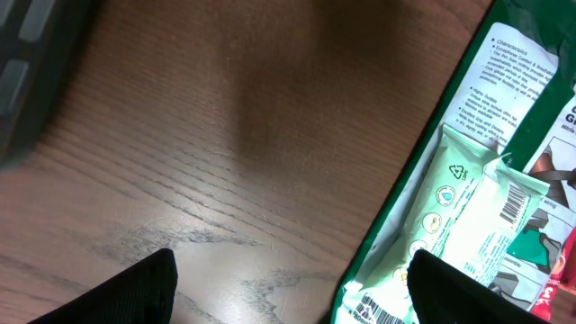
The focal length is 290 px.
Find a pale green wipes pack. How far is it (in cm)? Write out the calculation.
Location: (479, 198)
Opposite edges: (409, 214), (499, 265)
Size in the image = sqrt((499 - 409)^2 + (265 - 214)^2) = 103 px
Physical size: about 6.9 cm
Depth = focal length * physical size / size in the image = 290 * 6.9 / 103 = 19.4 cm
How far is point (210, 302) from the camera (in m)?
0.207
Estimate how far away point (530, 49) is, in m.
0.191
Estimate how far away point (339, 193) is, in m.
0.206
